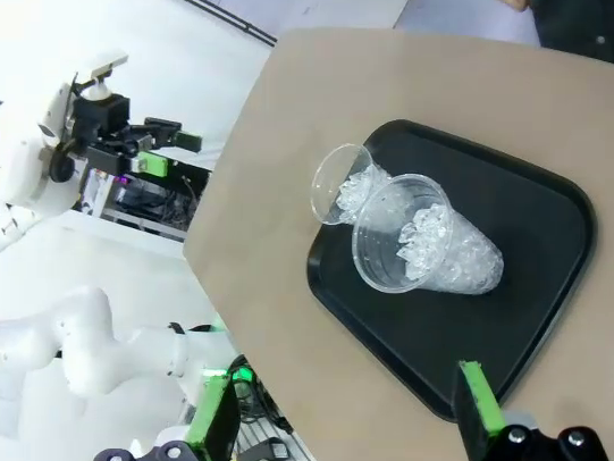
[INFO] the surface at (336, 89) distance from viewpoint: 664 millimetres
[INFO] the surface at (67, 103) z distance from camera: 448 millimetres
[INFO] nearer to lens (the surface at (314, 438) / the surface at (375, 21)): The surface at (314, 438)
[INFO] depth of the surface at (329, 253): 565 millimetres
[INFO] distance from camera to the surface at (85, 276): 1643 millimetres
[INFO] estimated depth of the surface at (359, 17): 2292 millimetres
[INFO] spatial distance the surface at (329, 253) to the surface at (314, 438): 256 millimetres
